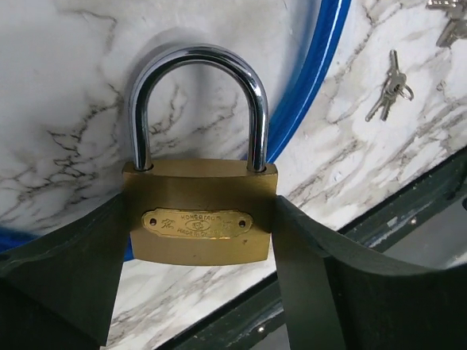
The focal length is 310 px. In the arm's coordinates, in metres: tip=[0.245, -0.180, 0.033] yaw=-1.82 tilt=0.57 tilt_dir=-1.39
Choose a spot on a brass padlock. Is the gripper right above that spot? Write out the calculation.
Brass padlock: pixel (197, 215)
Spot straight below the gripper: (183, 178)
Offset right in the picture ≈ -0.008 m (measured in the arm's xy plane; from this camera angle, the point appears right of the landing spot)
Offset up in the picture ≈ 0.006 m (measured in the arm's xy plane; from this camera angle, the point appears below the landing spot)
Picture right, in the arm's axes = (cos(yaw), sin(yaw)) = (cos(-1.82), sin(-1.82)) = (-0.247, -0.969)
Picture up, in the arm's axes = (-sin(yaw), cos(yaw)) = (0.969, -0.247)
Move = offset right × picture right + offset up × picture up = -0.008 × (-0.247, -0.969) + 0.006 × (0.969, -0.247) = (0.008, 0.006) m
Goal = tip + move = (0.245, -0.180) + (0.008, 0.006) = (0.253, -0.174) m
Distance to move = √(0.008² + 0.006²) = 0.010 m
Lined up (within 0.02 m)? 0.010 < 0.02, so yes
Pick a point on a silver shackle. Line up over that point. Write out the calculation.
Silver shackle: pixel (197, 60)
Spot straight below the gripper: (183, 178)
Offset right in the picture ≈ 0.003 m
Offset up in the picture ≈ 0.066 m
Picture right, in the arm's axes = (cos(yaw), sin(yaw)) = (cos(-1.82), sin(-1.82)) = (-0.247, -0.969)
Picture up, in the arm's axes = (-sin(yaw), cos(yaw)) = (0.969, -0.247)
Move = offset right × picture right + offset up × picture up = 0.003 × (-0.247, -0.969) + 0.066 × (0.969, -0.247) = (0.063, -0.019) m
Goal = tip + move = (0.245, -0.180) + (0.063, -0.019) = (0.308, -0.199) m
Distance to move = √(0.063² + (-0.019)²) = 0.066 m
Already lined up (within 0.02 m)? 0.066 ≥ 0.02, so no
